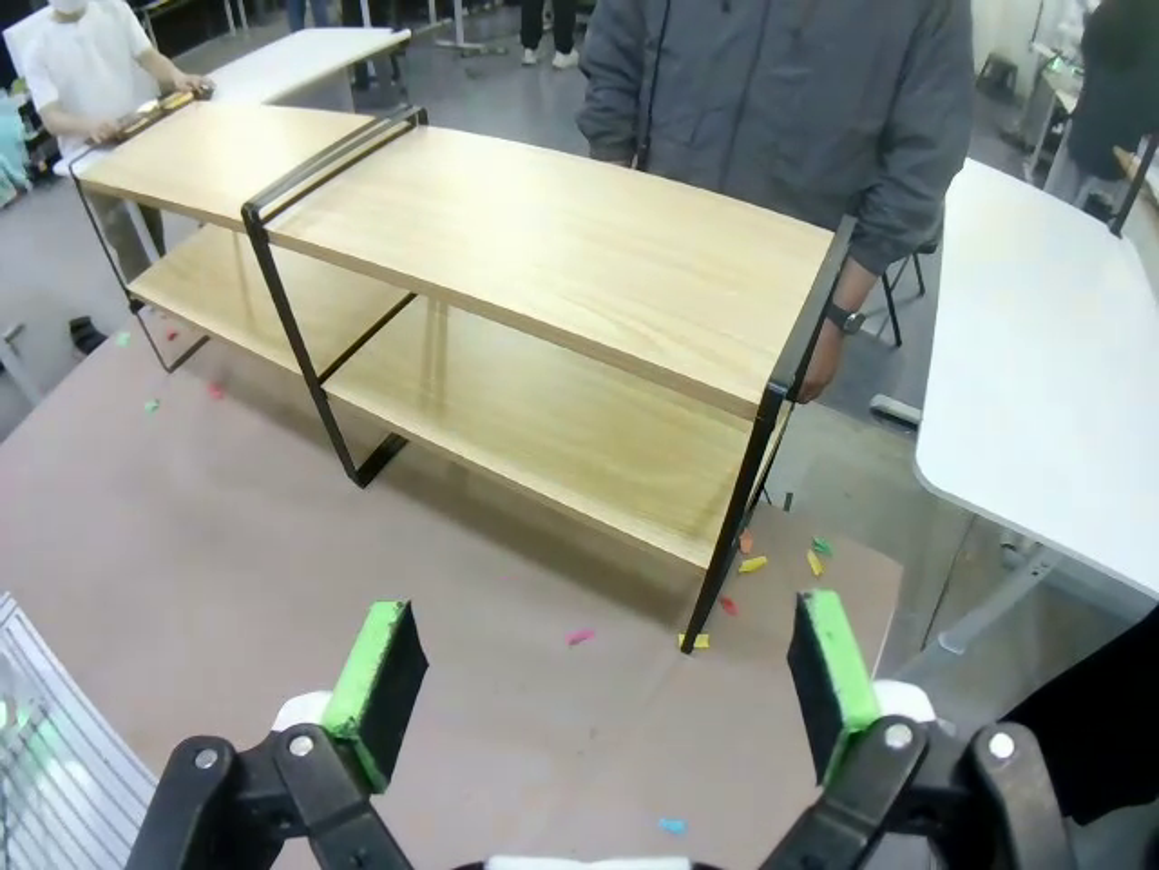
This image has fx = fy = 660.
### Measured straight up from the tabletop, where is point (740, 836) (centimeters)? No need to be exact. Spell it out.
zero centimetres

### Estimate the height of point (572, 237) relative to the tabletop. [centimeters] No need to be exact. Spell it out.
thirty-four centimetres

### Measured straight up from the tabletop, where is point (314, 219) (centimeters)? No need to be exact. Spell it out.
thirty-four centimetres

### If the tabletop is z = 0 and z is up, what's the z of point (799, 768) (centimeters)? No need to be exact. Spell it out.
zero centimetres

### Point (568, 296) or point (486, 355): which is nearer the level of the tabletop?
point (486, 355)

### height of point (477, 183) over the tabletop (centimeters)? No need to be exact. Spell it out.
thirty-four centimetres

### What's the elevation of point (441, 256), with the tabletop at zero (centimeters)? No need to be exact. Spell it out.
thirty-four centimetres

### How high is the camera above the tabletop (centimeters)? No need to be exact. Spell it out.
fifty-nine centimetres

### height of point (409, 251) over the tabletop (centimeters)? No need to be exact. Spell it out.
thirty-four centimetres

